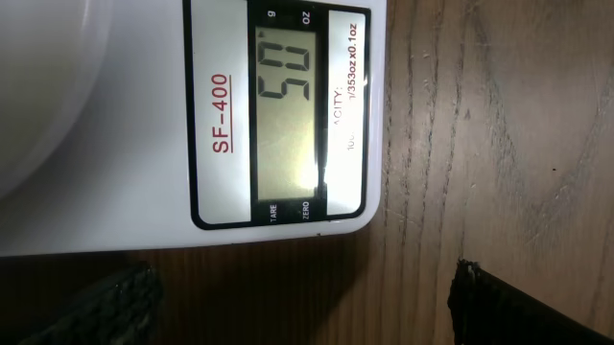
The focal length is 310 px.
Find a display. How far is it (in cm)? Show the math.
Pixel: (284, 46)
Endpoints: (284, 30), (288, 198)
Span in pixels = √((288 - 284)² + (198 - 30)²) = 168 px
Real span ≈ 5.1 cm
Distance = focal length × real span / span in pixels = 310 × 5.1 / 168 = 9.4 cm
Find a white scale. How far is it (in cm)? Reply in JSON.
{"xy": [218, 152], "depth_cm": 9.1}
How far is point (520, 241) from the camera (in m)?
0.138
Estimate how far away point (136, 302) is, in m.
0.087
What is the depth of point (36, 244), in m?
0.084
